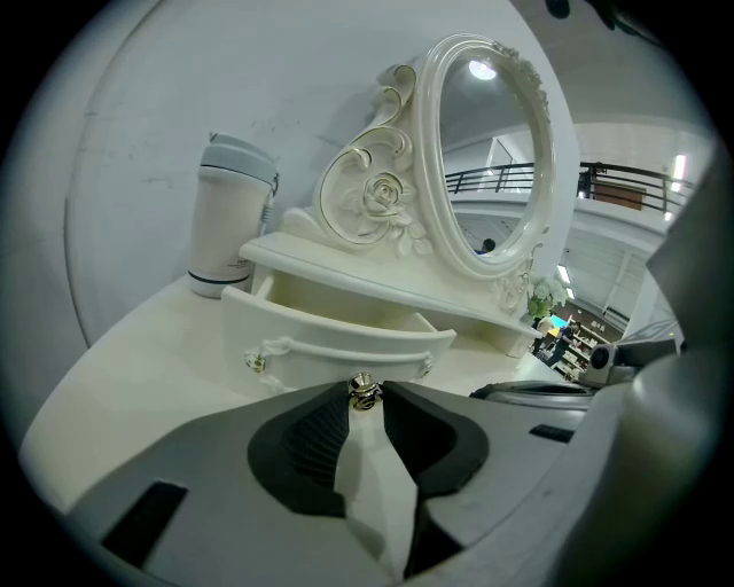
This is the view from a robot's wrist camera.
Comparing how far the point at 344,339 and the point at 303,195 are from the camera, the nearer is the point at 344,339.
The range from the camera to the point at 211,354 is 11.2 cm.
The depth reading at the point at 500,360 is 33.7 cm.
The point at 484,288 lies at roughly 39.8 cm from the camera.
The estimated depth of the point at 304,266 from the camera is 11.7 cm.
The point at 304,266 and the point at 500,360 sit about 46.1 cm from each other.
